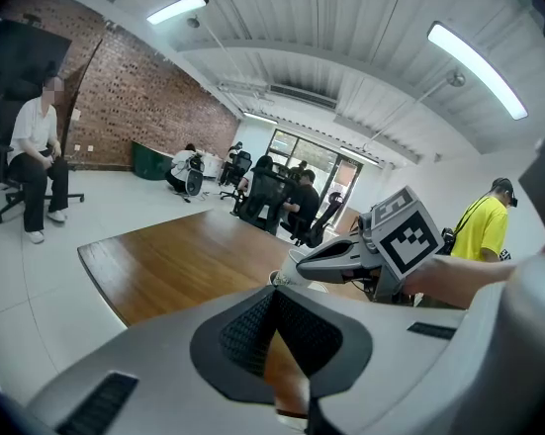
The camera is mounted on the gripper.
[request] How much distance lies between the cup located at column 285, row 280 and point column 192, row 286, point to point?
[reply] ~0.7 feet
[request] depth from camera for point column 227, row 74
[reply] ~8.7 feet
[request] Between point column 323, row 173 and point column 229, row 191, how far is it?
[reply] ~10.1 feet
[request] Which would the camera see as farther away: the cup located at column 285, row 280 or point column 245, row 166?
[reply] point column 245, row 166
